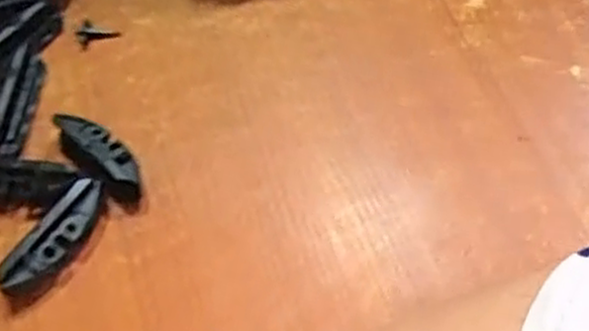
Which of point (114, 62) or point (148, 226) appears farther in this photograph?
point (114, 62)

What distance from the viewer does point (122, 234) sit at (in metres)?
0.433

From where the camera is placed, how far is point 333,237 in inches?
16.19

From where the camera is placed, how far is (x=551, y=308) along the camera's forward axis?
18.7 centimetres

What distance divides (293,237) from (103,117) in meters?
0.141

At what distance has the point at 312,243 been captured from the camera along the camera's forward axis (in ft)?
1.350

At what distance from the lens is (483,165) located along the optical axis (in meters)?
0.423

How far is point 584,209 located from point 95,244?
25.9cm

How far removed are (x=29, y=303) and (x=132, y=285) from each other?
0.174 feet

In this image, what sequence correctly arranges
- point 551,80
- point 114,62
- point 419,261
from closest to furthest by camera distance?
point 419,261
point 551,80
point 114,62

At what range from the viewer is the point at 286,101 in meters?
0.463

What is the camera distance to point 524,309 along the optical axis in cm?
19.2

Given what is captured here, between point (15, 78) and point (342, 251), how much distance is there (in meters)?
0.217

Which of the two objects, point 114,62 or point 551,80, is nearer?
point 551,80

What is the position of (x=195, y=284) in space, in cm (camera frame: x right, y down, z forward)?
(-5.0, 6.1, 41.1)

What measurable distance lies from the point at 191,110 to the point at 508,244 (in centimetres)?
19.8

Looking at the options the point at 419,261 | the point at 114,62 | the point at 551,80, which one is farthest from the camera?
the point at 114,62

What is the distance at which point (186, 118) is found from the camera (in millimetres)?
468

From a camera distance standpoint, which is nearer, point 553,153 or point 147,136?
point 553,153

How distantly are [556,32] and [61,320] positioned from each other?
1.044ft

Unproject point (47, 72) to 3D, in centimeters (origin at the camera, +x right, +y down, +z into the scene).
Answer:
(-14.9, -5.6, 49.9)

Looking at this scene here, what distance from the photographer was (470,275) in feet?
1.283

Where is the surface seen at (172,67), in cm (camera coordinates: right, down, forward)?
(-7.2, -5.9, 48.6)
